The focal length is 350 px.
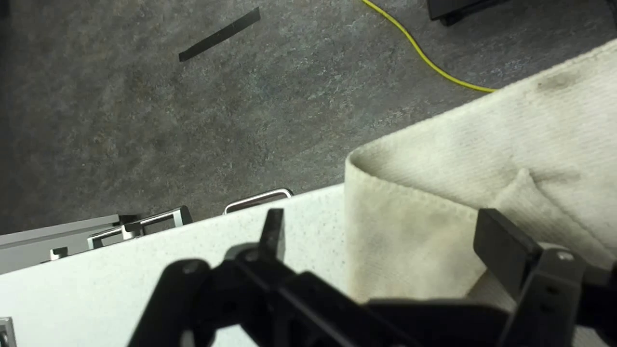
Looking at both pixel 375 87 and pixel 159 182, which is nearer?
pixel 375 87

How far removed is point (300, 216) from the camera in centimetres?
23.5

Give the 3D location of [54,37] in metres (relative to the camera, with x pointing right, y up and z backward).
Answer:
(-1.590, 0.852, -2.205)

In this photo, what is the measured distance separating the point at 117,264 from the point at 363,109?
94.8 centimetres

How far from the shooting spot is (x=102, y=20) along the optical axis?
6.234ft

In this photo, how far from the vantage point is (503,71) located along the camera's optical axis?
95.7 cm

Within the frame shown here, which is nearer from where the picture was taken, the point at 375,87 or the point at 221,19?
the point at 375,87

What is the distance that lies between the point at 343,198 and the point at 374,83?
99.8 centimetres

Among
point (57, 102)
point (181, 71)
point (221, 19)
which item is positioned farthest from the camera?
point (57, 102)

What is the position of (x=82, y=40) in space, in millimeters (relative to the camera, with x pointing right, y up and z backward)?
(-1303, 764, -2029)

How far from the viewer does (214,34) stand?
147.8cm

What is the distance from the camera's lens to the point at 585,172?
0.502 ft

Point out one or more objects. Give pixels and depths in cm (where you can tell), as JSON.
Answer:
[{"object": "yellow cable", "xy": [423, 55]}, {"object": "grey floor", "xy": [217, 121], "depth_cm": 151.7}]

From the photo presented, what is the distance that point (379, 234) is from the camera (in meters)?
0.204

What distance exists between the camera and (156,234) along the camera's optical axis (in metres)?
0.324

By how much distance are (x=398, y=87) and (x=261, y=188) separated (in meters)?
0.663

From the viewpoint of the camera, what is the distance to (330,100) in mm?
1236

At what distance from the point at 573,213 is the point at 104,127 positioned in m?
2.212
